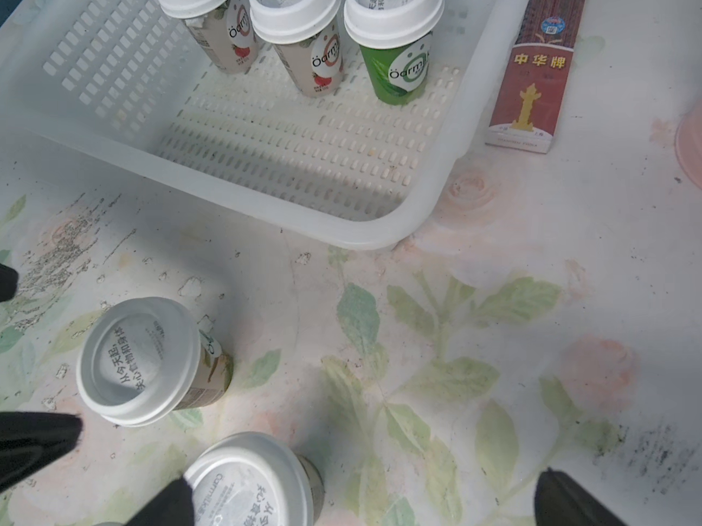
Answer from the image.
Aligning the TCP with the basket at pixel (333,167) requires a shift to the left.
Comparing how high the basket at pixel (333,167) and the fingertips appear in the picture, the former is higher.
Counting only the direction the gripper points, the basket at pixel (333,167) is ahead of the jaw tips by 26 cm.
